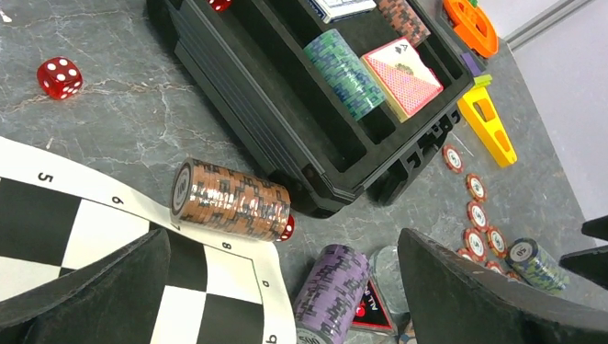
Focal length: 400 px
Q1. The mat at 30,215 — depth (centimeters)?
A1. About 19.2cm.

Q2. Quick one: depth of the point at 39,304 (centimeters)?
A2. About 7.6cm.

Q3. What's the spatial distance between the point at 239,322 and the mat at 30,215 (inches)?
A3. About 4.8in.

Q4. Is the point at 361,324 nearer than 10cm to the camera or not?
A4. No.

